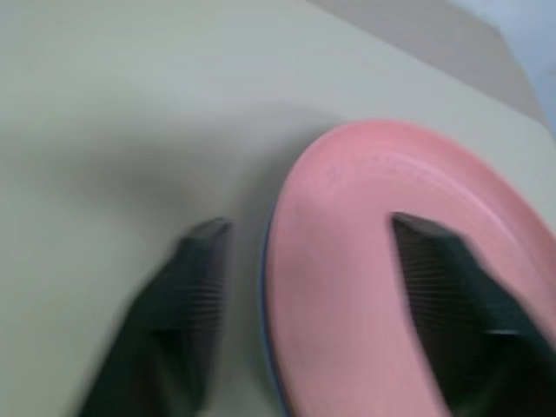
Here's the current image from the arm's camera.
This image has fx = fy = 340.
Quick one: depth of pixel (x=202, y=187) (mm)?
168 mm.
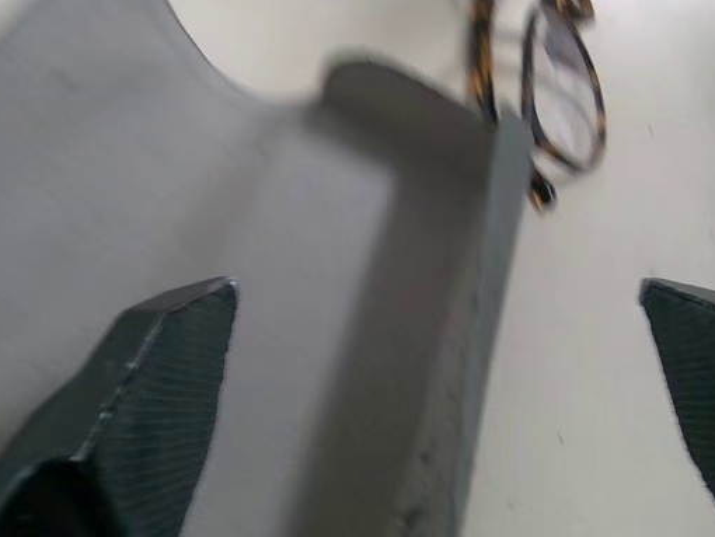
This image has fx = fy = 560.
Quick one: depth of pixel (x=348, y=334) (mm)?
132 mm.
